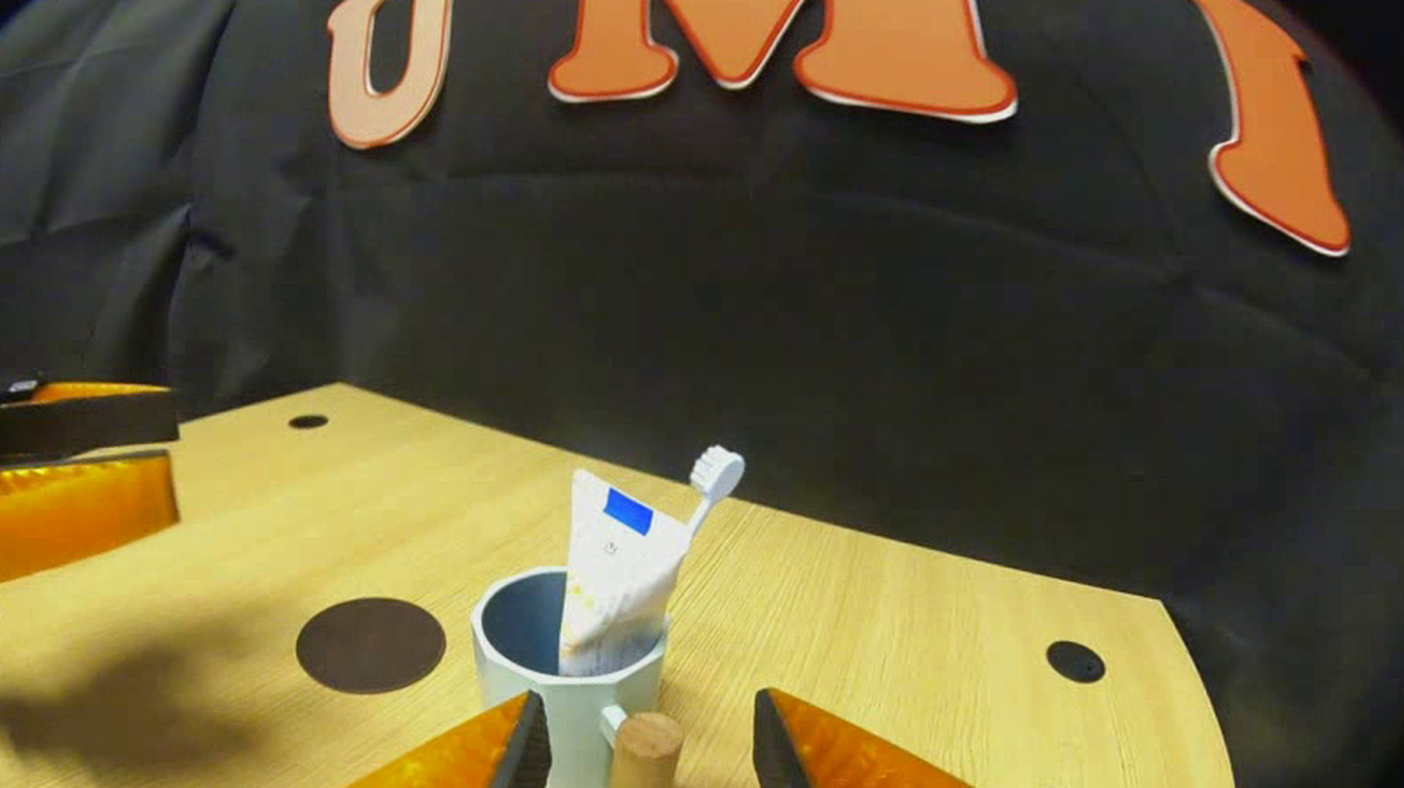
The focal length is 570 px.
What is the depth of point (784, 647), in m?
0.353
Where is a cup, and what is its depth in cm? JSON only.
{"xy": [515, 617], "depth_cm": 23.6}
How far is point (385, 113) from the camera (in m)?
0.493
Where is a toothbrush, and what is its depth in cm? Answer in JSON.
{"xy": [718, 468], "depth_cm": 22.2}
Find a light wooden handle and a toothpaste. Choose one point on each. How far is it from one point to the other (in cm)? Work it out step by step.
Light wooden handle: at (648, 741), depth ≈ 16.1 cm
Toothpaste: at (625, 542), depth ≈ 16.7 cm
Difference in the image plane ≈ 7.6 cm
Depth difference = 16.7 - 16.1 = 0.6 cm
Distance = sqrt(difference in the image plane^2 + depth difference^2) = sqrt(7.6^2 + 0.6^2) = 7.6 cm
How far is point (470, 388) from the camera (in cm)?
63.9
